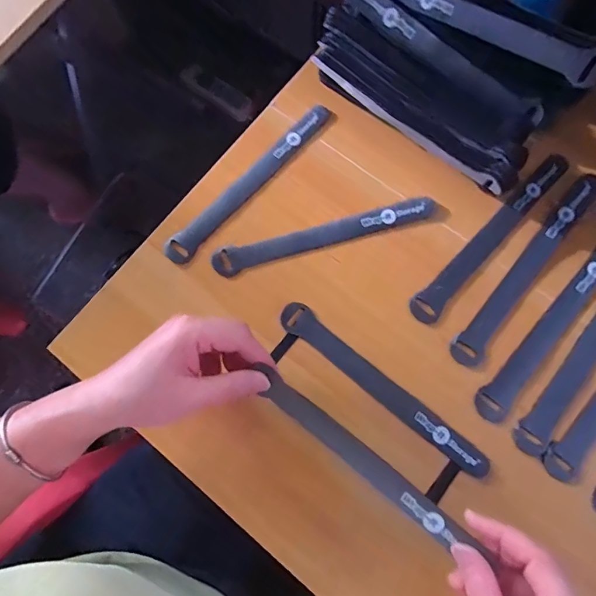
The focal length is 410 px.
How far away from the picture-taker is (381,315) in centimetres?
34.5

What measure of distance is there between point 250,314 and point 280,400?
0.285ft

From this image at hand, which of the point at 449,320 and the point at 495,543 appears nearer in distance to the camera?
the point at 495,543

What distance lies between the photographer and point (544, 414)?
12.78 inches

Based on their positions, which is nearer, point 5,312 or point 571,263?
point 571,263

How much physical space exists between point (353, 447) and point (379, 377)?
0.071 meters

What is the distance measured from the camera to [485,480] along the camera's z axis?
31.1 centimetres

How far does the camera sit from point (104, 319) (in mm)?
356

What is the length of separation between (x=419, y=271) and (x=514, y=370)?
4.36 inches

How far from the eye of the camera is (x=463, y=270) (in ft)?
1.162

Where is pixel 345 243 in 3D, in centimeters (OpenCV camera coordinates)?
(4.2, -4.7, 35.8)

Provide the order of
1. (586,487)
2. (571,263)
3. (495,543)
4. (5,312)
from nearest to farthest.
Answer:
(495,543)
(586,487)
(571,263)
(5,312)

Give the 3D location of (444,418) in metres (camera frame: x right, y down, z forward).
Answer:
(0.116, 0.096, 0.324)

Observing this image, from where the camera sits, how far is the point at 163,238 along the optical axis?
1.193 feet

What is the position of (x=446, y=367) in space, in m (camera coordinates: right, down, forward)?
(0.121, 0.057, 0.333)

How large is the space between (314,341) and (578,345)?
0.220 metres

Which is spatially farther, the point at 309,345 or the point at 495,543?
the point at 309,345

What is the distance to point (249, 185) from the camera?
1.229 feet

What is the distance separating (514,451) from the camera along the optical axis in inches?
12.56

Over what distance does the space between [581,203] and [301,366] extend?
0.941ft

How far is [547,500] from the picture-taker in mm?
315

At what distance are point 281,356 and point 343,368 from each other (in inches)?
2.08

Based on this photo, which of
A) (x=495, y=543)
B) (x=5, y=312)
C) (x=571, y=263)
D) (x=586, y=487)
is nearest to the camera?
(x=495, y=543)
